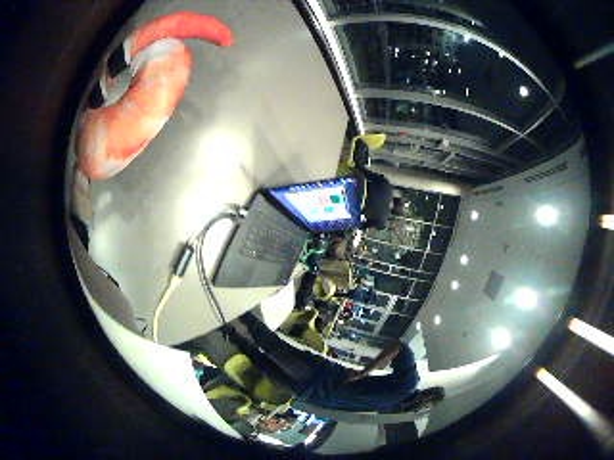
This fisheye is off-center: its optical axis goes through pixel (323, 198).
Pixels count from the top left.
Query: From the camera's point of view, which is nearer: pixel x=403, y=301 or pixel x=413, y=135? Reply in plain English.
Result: Of pixel x=403, y=301 and pixel x=413, y=135, the shallower in depth is pixel x=413, y=135.
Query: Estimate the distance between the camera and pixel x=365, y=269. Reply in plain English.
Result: Pixel x=365, y=269 sits 5.29 m from the camera.
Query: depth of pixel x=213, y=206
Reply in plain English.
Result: Pixel x=213, y=206 is at a depth of 0.23 m.
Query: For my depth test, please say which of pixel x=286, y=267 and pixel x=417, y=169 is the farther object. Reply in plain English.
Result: When pixel x=286, y=267 and pixel x=417, y=169 are compared by camera distance, the farther is pixel x=417, y=169.
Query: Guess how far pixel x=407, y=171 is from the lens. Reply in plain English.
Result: Looking through the camera, pixel x=407, y=171 is about 4.08 m away.
